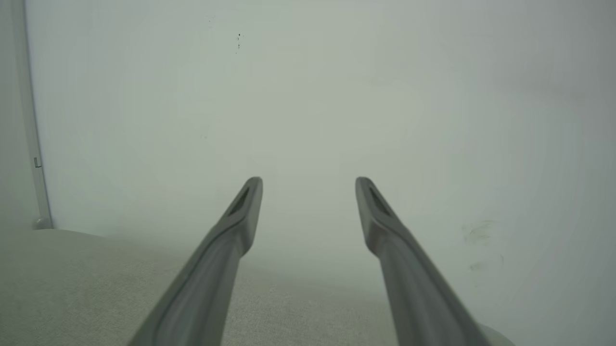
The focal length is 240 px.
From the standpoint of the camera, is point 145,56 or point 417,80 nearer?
point 417,80

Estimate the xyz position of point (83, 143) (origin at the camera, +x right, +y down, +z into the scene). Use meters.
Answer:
(-0.733, -0.083, 0.746)

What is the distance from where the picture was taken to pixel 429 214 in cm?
57.3

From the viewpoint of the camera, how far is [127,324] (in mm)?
325

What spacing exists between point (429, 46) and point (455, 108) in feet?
0.494

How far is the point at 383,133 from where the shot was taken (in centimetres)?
56.4

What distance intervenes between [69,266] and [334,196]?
22.68 inches

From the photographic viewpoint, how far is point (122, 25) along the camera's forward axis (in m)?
0.653

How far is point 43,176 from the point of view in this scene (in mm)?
816

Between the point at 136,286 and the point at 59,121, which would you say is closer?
the point at 136,286

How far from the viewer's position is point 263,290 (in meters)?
0.444

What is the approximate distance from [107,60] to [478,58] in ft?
3.244

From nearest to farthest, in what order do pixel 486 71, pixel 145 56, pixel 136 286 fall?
pixel 136 286, pixel 486 71, pixel 145 56

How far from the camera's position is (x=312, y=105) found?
585 mm

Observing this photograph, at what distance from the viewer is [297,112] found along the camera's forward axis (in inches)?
23.46

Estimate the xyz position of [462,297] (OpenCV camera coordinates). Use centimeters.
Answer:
(39.8, 32.8, 58.4)

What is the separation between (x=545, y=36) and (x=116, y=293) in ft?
3.156

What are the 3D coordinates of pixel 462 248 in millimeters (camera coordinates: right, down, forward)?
(385, 197, 570)

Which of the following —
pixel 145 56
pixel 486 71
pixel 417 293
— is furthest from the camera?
pixel 145 56

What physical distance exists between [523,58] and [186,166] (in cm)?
86.8

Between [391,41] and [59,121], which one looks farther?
[59,121]

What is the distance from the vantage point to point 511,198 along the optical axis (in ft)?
1.746

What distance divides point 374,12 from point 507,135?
40.7 cm
